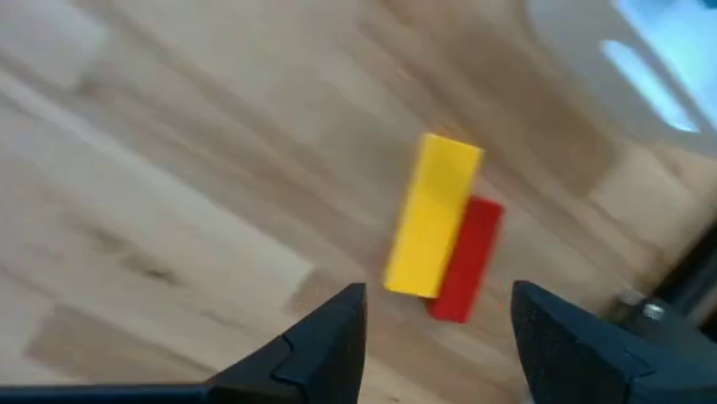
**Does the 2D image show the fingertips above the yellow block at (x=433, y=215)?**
no

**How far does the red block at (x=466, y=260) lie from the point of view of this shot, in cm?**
around 24.0 centimeters

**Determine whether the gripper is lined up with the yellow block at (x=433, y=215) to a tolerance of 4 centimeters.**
yes

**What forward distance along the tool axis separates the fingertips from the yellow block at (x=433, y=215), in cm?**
around 12.4 centimeters

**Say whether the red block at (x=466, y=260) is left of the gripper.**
no

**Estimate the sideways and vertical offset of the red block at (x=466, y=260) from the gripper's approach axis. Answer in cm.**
right by 2.5 centimeters, down by 4.6 centimeters

